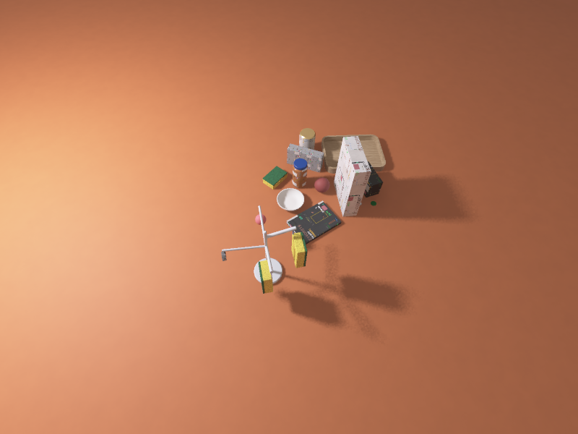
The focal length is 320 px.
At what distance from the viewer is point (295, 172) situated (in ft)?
4.490

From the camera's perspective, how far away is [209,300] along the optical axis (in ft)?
3.793

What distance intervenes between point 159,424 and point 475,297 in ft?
3.701

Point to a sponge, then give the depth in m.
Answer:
[299,249], 0.992 m

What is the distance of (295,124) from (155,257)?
95.1 cm

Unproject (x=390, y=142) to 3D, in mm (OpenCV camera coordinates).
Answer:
(509, -371, 1621)

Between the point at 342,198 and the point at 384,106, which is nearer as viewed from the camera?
the point at 342,198

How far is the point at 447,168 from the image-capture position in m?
1.530

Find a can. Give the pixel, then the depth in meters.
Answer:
(307, 138), 1.473 meters

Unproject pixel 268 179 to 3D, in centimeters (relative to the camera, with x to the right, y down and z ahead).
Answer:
(-9.1, -16.5, 143.1)

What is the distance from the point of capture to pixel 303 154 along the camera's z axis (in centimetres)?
144.5

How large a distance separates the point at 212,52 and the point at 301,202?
1303mm

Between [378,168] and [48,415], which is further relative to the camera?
[378,168]

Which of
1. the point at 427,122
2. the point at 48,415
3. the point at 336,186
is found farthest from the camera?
the point at 427,122

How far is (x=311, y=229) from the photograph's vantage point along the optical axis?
131.2cm

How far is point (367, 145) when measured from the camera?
160.3 centimetres

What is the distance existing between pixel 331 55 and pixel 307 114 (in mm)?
604

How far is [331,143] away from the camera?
1607mm

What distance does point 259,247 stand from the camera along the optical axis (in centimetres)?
104.6
